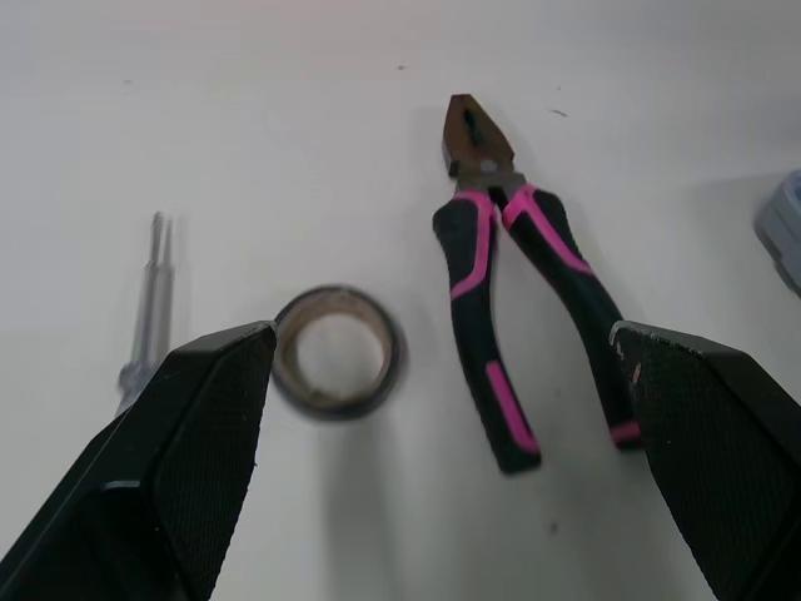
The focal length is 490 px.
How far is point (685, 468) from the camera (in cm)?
7.7
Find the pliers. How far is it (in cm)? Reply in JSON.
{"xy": [477, 150], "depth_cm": 19.7}
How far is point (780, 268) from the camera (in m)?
0.187
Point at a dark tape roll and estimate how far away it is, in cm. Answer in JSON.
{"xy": [323, 301], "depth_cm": 16.7}
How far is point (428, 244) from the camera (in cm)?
19.3
